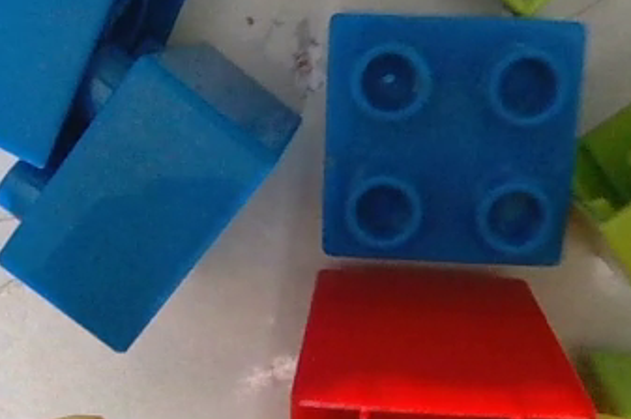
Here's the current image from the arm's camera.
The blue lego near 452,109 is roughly 1.2 inches across.
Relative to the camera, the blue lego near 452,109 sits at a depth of 3.5 inches.
